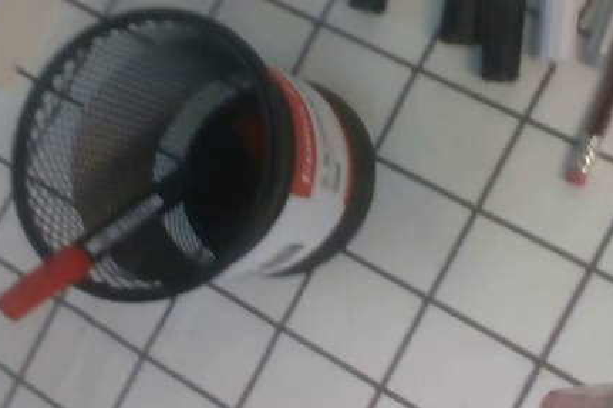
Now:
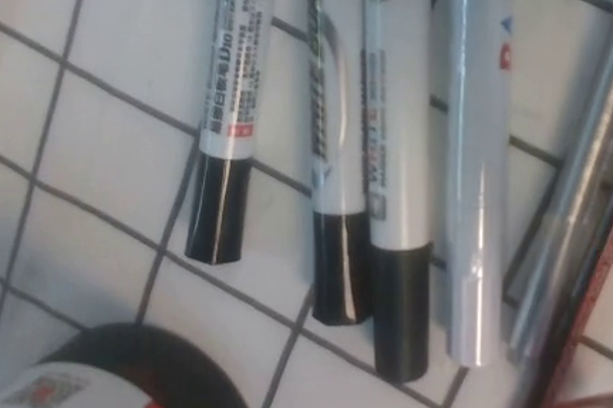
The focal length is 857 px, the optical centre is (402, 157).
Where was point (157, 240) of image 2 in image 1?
[317, 16]
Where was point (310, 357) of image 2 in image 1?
[425, 89]
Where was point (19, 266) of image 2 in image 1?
hidden
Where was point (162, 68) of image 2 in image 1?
out of view
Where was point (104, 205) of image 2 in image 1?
out of view
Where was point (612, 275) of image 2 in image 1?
out of view
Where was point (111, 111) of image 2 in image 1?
out of view
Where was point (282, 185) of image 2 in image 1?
out of view
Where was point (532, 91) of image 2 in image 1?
out of view
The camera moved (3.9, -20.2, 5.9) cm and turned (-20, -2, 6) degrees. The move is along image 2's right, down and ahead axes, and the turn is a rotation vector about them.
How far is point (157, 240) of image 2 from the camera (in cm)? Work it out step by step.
In image 1: (317, 16)
Lens distortion: small
Corrected for the turn = (317, 16) rotated by (20, 2, -6) degrees = (305, -313)
Disparity in y = -313 - 240 = -553 px
Pixels from centre = -313 - 157 = -470 px
Depth = (focal length * move down - pixels from centre * move ahead) / disparity = (857 * (-20.2) - (-470) * 5.9) / (-553) = (-17311.4 - (-2773)) / (-553) = -14538.4 / (-553) = 26.3 cm
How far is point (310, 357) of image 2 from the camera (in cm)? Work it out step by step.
In image 1: (425, 89)
Lens distortion: small
Corrected for the turn = (425, 89) rotated by (20, 2, -6) degrees = (434, -238)
Disparity in y = -238 - 357 = -595 px
Pixels from centre = -238 - 157 = -395 px
Depth = (focal length * move down - pixels from centre * move ahead) / disparity = (857 * (-20.2) - (-395) * 5.9) / (-595) = (-17311.4 - (-2330.5)) / (-595) = -14980.9 / (-595) = 25.2 cm
